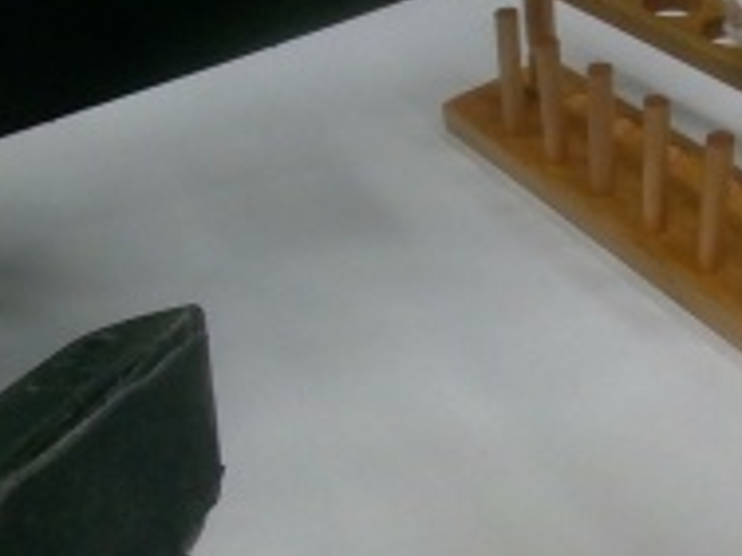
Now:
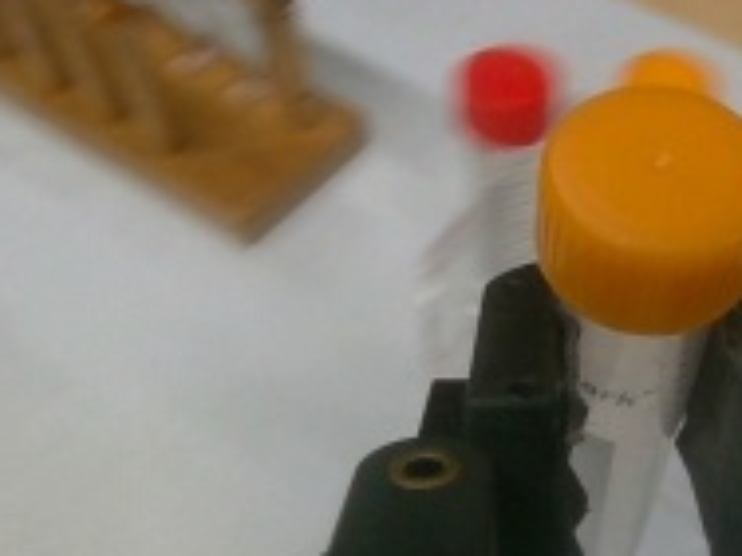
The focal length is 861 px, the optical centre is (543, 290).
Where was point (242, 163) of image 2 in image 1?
out of view
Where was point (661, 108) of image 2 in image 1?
moved
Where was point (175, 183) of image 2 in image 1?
out of view
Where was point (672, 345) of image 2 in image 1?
out of view
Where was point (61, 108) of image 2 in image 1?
[657, 249]
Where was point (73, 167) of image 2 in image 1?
[654, 306]
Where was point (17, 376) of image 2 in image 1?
[619, 513]
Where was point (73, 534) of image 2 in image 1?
out of view
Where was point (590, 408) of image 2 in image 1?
out of view
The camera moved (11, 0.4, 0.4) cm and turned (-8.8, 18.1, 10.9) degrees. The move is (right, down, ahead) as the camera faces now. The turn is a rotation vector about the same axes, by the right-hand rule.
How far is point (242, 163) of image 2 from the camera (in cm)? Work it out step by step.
Match in image 1: out of view, so can't triangulate
Depth by eye ≈ 30.5 cm
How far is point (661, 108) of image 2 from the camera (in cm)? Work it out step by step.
Match in image 1: it moved, so can't triangulate
Depth by eye ≈ 6.7 cm
